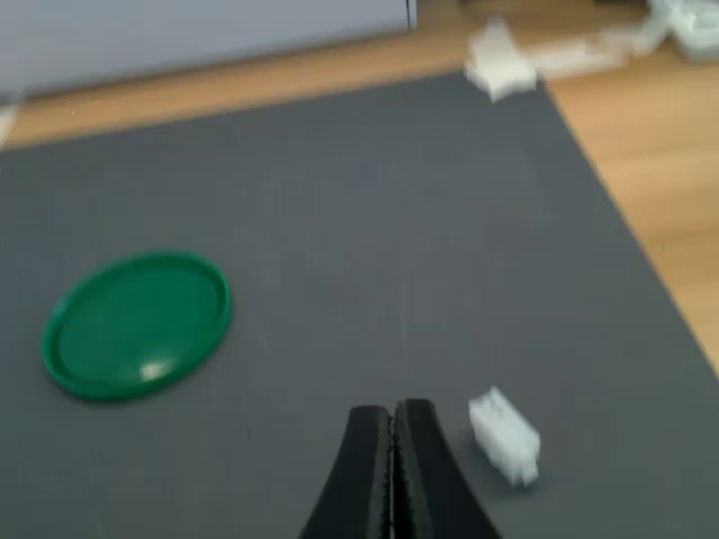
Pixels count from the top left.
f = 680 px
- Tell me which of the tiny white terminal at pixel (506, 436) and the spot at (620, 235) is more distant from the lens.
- The spot at (620, 235).
